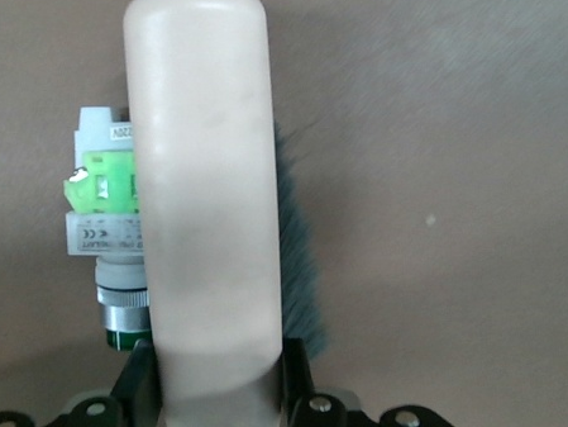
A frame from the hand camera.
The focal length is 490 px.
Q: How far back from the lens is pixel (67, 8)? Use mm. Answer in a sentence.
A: Its depth is about 172 millimetres.
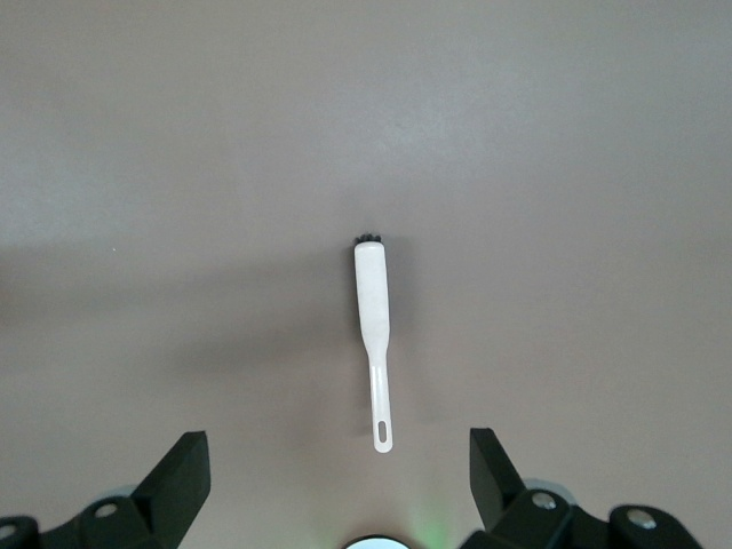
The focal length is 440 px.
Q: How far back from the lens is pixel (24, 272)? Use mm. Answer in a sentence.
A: Its depth is about 610 millimetres.
